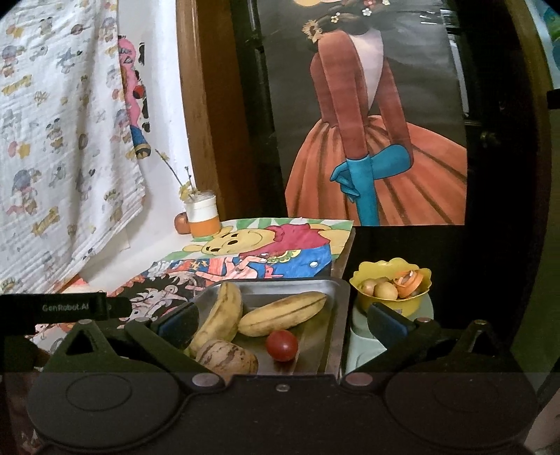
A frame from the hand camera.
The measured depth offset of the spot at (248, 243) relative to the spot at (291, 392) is 49.3 centimeters.
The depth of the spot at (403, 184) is 71.3 centimeters.
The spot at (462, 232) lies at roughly 69.4 centimeters from the camera.
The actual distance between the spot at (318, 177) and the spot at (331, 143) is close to 11.5 centimeters.
